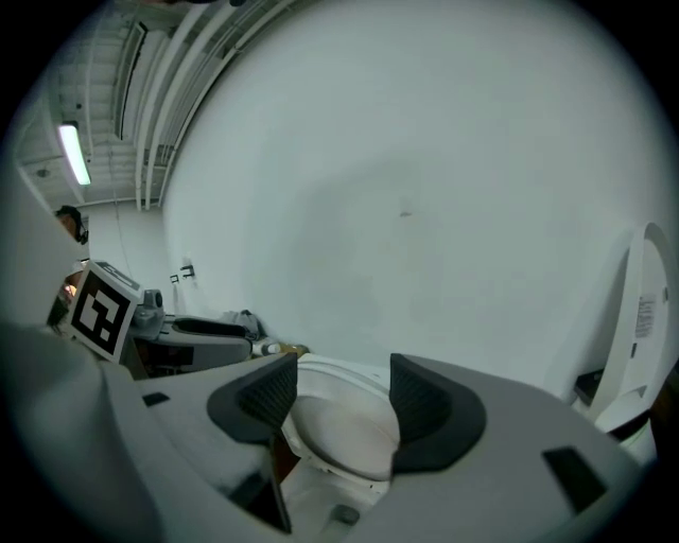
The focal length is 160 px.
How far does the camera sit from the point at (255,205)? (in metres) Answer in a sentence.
The camera is 0.558 meters from the point at (255,205).

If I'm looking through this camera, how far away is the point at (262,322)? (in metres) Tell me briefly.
Looks like 0.687 meters.

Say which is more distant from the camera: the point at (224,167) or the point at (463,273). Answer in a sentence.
The point at (224,167) is further away.

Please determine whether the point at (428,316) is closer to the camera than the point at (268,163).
yes

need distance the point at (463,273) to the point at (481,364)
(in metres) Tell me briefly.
Roughly 0.256 meters.

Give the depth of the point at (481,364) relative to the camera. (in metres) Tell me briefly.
Around 0.305 meters.

